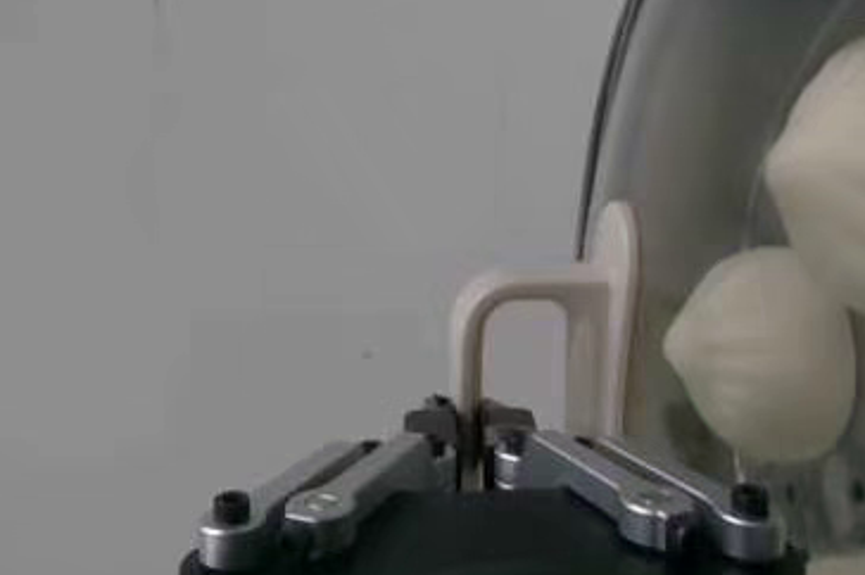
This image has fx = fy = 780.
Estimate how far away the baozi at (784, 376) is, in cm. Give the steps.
Actual size: about 6.6 cm
Opposite edges: (699, 283), (838, 436)
Size in pixels = sqrt((838 - 699)^2 + (436 - 283)^2) = 207 px
Distance from the camera = focal length * actual size / size in pixels = 780 * 6.6 / 207 = 24.9 cm
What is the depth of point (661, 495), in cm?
16.5
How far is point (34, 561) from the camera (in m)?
0.532
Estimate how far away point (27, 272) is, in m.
0.503
